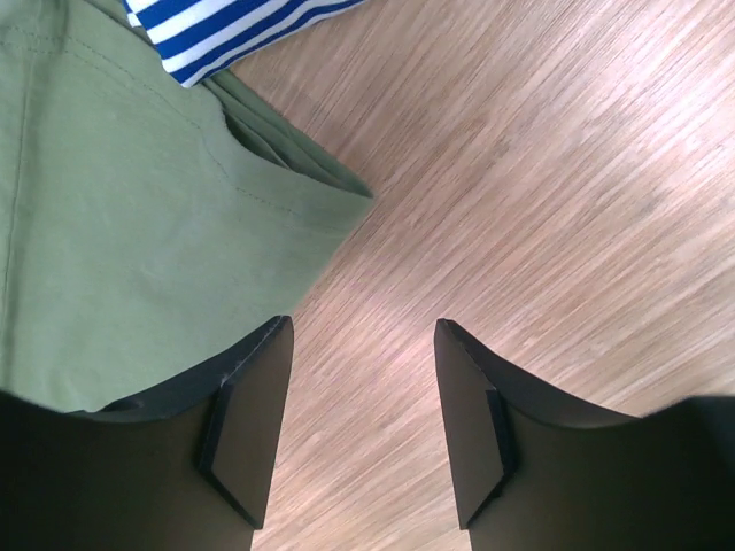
Compared with the jaws, the green cloth located at x=169, y=223 is off to the left.
To be in line with the striped cloth located at x=200, y=37, the fingertips should slide 0.051 m to the left.
Along where the gripper points, the separation between its tips and the green cloth located at x=169, y=223 is 0.073 m.
Projected onto the approach axis, the distance from the fingertips to the striped cloth located at x=200, y=37 comes to 0.067 m.
